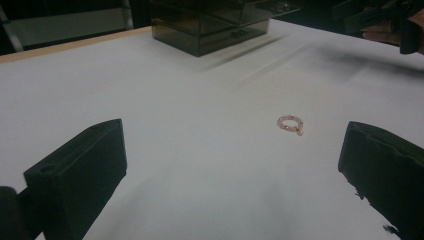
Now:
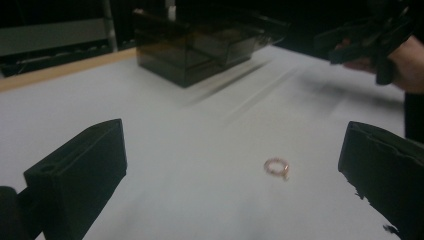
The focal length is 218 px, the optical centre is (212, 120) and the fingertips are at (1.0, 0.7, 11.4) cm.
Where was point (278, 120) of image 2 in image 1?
[293, 84]
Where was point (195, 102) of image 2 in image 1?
[208, 69]
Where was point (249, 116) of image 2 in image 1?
[263, 81]
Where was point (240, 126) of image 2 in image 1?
[253, 89]
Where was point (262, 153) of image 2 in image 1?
[275, 112]
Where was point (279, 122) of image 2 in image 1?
[294, 86]
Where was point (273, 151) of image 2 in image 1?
[287, 110]
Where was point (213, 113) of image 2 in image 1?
[226, 78]
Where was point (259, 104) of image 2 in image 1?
[274, 71]
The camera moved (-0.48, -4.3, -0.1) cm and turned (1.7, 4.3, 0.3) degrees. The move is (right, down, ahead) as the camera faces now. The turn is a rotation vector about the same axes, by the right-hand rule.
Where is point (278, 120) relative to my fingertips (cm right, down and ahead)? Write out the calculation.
In image 1: (293, 84)
Lens distortion: small
Without the rotation = (293, 84) rotated by (-1.7, -4.3, -0.3) degrees = (274, 91)
Parallax in y = 91 - 120 = -29 px
Pixels from centre = 91 - 120 = -29 px
Depth = (focal length · move down - pixels from centre · move ahead) / parallax = (218 · (-4.3) - (-29) · (-0.1)) / (-29) = (-937.4 - 2.9) / (-29) = -940.3 / (-29) = 32.4 cm
Right of the camera = (x - centre x) · depth / focal length = (278 - 212) · 32.4 / 218 = 9.8 cm
Down from the camera = (y - centre y) · depth / focal length = (120 - 120) · 32.4 / 218 = 0.0 cm
From the fingertips = (right, down, depth) - fingertips = (9.8, 0.0, 32.4) - (1.0, 0.7, 11.4) = (8.8, -0.7, 21.0) cm
Is that point where the fingertips would close? no
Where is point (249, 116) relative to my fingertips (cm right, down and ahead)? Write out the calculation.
In image 1: (263, 81)
Lens distortion: small
Without the rotation = (263, 81) rotated by (-1.7, -4.3, -0.3) degrees = (246, 88)
Parallax in y = 88 - 116 = -28 px
Pixels from centre = 88 - 120 = -32 px
Depth = (focal length · move down - pixels from centre · move ahead) / parallax = (218 · (-4.3) - (-32) · (-0.1)) / (-28) = (-937.4 - 3.2) / (-28) = -940.6 / (-28) = 33.6 cm
Right of the camera = (x - centre x) · depth / focal length = (249 - 212) · 33.6 / 218 = 5.7 cm
Down from the camera = (y - centre y) · depth / focal length = (116 - 120) · 33.6 / 218 = -0.6 cm
From the fingertips = (right, down, depth) - fingertips = (5.7, -0.6, 33.6) - (1.0, 0.7, 11.4) = (4.7, -1.3, 22.2) cm
Is that point where the fingertips would close? no
